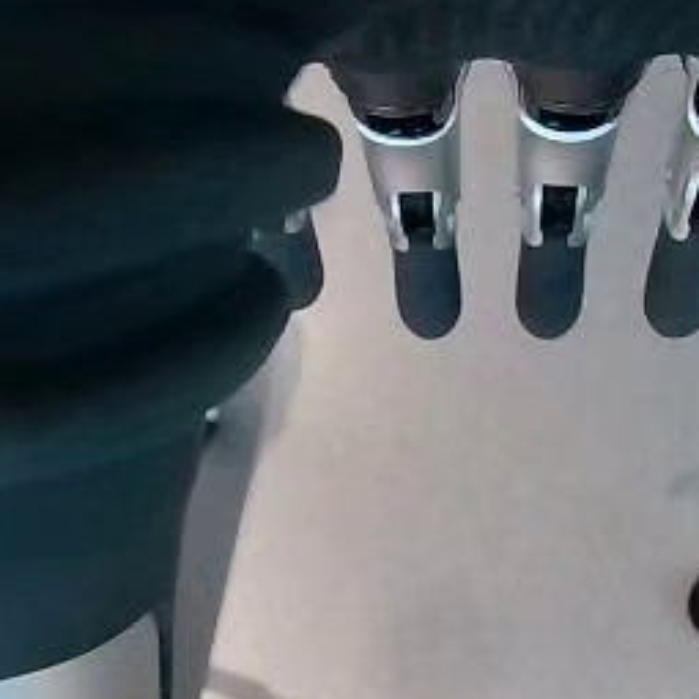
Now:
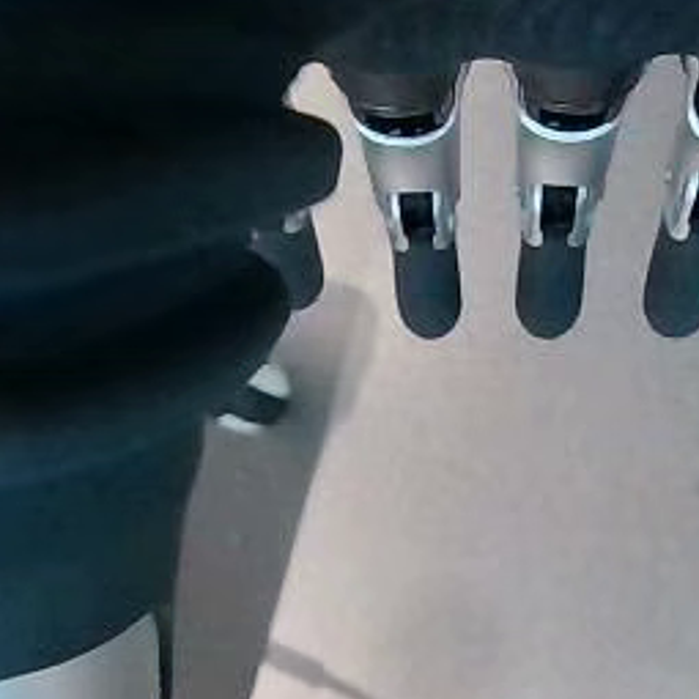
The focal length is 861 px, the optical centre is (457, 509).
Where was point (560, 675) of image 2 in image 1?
[502, 679]
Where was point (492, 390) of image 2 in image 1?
[420, 401]
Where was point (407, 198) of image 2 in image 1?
on the gripper
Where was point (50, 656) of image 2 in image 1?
on the gripper
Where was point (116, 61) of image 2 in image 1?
on the gripper
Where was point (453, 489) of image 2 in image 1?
[387, 501]
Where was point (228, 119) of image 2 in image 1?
on the gripper
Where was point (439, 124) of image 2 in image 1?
on the gripper
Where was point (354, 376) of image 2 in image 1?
[284, 395]
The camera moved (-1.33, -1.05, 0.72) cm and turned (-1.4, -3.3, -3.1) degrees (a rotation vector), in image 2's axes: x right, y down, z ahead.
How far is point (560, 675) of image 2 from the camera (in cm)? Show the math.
Match in image 1: (502, 679)
Lens distortion: small
Without the rotation = (502, 679) rotated by (1.4, 3.3, 3.1) degrees = (543, 661)
Shift in x = 543 - 560 = -17 px
Pixels from centre = 543 - 457 = 86 px
Depth = (focal length * move right - pixels from centre * move ahead) / shift = (861 * (-1.33) - 86 * 0.72) / (-17) = (-1145.13 - 61.92) / (-17) = -1207.05 / (-17) = 71.0 cm
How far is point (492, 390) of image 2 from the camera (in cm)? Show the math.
Match in image 1: (420, 401)
Lens distortion: small
Without the rotation = (420, 401) rotated by (1.4, 3.3, 3.1) degrees = (476, 379)
Shift in x = 476 - 492 = -16 px
Pixels from centre = 476 - 457 = 19 px
Depth = (focal length * move right - pixels from centre * move ahead) / shift = (861 * (-1.33) - 19 * 0.72) / (-16) = (-1145.13 - 13.68) / (-16) = -1158.81 / (-16) = 72.4 cm
